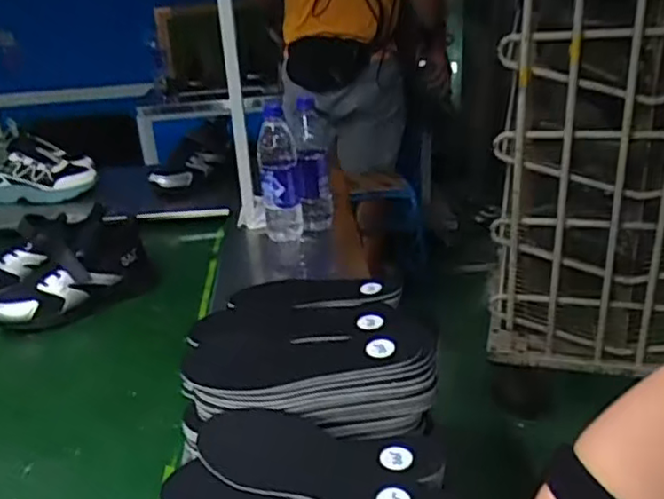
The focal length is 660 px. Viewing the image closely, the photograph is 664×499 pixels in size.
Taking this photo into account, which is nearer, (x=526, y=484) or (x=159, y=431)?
(x=159, y=431)

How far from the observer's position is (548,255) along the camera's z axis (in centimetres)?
156.3

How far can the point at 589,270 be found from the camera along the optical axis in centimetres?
154.6

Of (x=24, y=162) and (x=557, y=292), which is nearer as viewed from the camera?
(x=24, y=162)

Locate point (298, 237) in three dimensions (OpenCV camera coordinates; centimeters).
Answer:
(-5.6, -2.0, 110.6)

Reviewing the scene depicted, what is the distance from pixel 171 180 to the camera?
1258 mm

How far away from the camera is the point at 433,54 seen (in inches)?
77.15

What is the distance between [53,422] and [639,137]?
1237 mm

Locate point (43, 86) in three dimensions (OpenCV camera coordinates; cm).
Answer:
(-100.2, -56.6, 227.1)

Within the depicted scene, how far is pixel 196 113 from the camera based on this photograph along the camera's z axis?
82.77 inches

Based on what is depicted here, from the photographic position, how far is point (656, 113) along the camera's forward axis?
4.707 feet

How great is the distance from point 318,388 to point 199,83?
6.120ft

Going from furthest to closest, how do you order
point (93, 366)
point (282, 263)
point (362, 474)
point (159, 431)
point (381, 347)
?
point (282, 263) > point (93, 366) > point (159, 431) > point (381, 347) > point (362, 474)

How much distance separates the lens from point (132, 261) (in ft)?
3.23

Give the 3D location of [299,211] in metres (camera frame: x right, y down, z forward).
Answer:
(-0.054, -0.062, 1.092)

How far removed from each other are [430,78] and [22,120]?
4.443ft

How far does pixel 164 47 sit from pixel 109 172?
108.4 centimetres

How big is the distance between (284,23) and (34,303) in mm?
1126

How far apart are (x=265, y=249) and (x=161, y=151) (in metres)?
1.14

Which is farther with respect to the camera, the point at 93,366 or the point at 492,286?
the point at 492,286

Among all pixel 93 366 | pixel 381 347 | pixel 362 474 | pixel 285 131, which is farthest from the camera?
pixel 285 131

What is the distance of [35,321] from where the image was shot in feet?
2.98

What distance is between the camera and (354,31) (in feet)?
5.47
